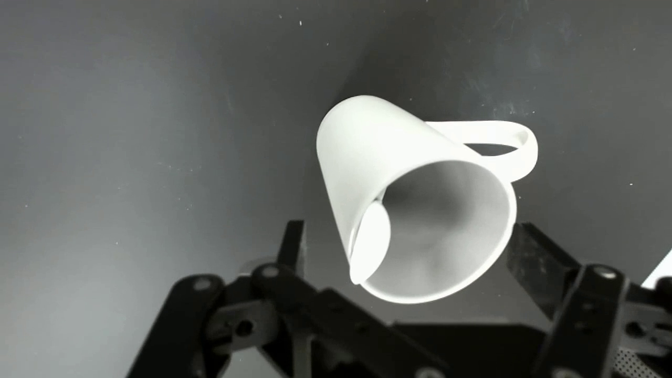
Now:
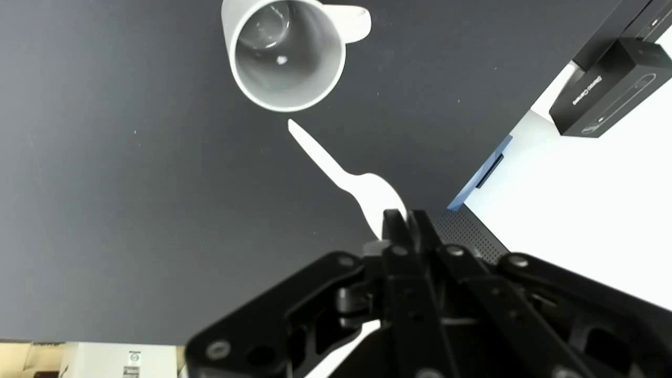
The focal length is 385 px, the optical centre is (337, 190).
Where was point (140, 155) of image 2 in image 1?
hidden
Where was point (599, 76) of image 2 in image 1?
out of view
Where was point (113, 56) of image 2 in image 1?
[199, 222]
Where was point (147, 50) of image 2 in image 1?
[236, 207]
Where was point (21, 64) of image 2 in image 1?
[104, 250]
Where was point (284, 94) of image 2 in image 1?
[420, 268]
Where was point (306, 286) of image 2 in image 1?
on the gripper
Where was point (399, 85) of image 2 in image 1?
[547, 183]
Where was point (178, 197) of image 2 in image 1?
hidden
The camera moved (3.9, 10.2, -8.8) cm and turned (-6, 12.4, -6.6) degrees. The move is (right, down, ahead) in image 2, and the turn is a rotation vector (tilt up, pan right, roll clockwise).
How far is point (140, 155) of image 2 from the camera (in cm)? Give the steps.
Match in image 1: hidden, so can't triangulate
Depth ≈ 41.8 cm
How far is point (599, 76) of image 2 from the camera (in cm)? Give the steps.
Match in image 1: out of view, so can't triangulate
Depth ≈ 78.0 cm
